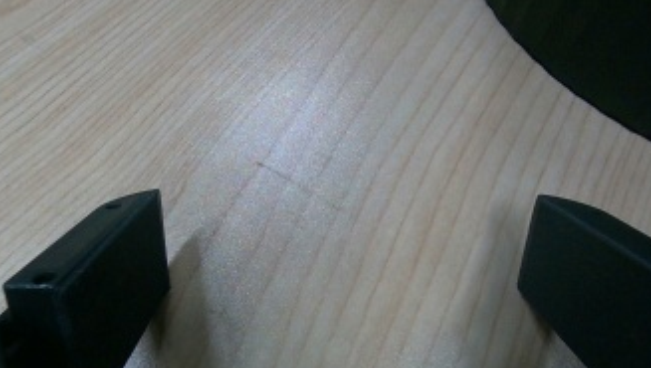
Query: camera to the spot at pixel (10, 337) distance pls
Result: 5.7cm
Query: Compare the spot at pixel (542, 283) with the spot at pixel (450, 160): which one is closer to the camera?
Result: The spot at pixel (542, 283)
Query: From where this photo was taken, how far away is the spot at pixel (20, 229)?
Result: 10.2cm
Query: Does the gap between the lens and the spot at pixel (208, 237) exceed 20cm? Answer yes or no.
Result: No
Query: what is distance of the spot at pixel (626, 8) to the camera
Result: 10.5cm
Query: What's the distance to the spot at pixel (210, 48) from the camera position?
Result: 13.3cm
